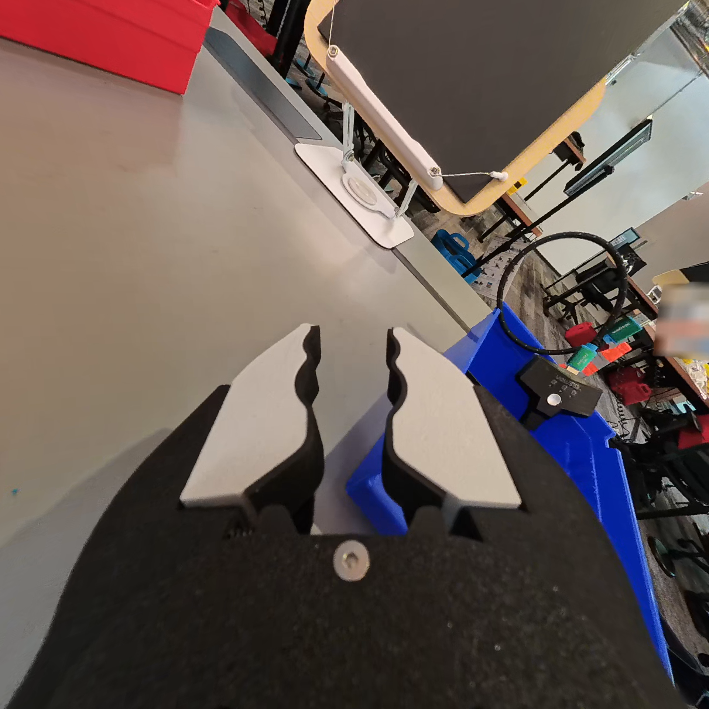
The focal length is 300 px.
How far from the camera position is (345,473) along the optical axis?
237 millimetres

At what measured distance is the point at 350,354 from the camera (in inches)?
12.26

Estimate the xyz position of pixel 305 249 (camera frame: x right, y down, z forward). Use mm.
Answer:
(-59, -127, 359)

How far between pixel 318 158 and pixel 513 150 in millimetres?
303

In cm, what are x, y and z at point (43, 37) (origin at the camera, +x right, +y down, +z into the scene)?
(-28.0, -28.5, 26.8)

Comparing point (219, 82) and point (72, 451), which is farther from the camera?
point (219, 82)

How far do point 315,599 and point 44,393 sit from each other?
195 millimetres

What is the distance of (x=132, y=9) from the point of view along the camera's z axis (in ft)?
0.918

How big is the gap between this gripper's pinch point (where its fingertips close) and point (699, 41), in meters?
6.827

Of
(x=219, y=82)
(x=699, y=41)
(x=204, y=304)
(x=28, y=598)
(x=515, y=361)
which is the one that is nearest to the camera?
(x=28, y=598)

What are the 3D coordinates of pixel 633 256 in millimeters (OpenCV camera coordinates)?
(3409, -1200, 3640)

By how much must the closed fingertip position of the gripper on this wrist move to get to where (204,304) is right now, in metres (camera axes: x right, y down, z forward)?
(-0.121, -0.030, 0.098)

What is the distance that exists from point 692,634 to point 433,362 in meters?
3.227

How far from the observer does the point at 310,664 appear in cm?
3.9

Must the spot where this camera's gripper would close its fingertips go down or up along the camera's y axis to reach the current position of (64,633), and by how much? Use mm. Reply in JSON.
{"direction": "down", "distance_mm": 52}

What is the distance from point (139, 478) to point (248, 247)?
0.924 ft

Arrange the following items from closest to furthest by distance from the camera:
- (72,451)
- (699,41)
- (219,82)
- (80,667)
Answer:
(80,667)
(72,451)
(219,82)
(699,41)

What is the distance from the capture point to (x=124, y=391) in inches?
7.04

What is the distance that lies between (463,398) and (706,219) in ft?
24.689

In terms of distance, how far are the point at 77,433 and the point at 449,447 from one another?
0.190m

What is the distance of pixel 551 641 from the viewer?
0.135ft

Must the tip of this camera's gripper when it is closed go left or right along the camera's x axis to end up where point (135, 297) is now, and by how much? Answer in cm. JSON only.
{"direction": "left", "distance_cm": 15.5}

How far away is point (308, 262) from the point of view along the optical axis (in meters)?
0.349

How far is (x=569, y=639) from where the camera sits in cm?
4.1

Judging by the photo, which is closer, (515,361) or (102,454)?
(102,454)

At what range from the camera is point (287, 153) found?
45.6 cm

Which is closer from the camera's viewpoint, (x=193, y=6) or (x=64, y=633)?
(x=64, y=633)
